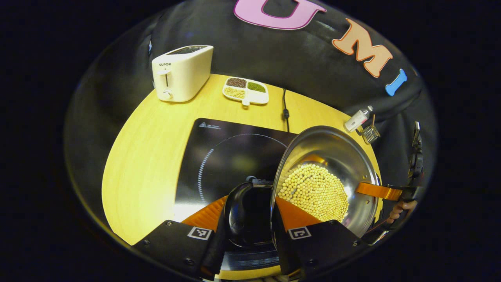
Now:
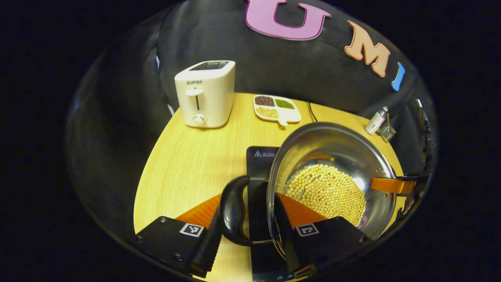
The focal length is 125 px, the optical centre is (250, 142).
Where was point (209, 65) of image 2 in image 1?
[189, 49]
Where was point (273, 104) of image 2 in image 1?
[244, 86]
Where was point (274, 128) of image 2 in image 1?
[236, 106]
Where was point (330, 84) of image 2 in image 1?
[312, 75]
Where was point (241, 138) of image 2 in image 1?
[202, 112]
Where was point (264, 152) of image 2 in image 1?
[210, 124]
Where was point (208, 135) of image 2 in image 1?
[174, 108]
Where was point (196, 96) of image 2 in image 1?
[165, 75]
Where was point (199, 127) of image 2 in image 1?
[167, 101]
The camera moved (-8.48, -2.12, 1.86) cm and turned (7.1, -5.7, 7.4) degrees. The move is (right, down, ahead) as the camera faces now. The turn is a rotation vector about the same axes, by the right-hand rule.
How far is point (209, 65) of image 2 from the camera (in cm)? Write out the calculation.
Match in image 1: (189, 49)
Lens distortion: too large to triangulate
Depth ≈ 30.5 cm
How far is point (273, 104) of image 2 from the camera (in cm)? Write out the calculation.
Match in image 1: (244, 86)
Lens distortion: too large to triangulate
Depth ≈ 40.5 cm
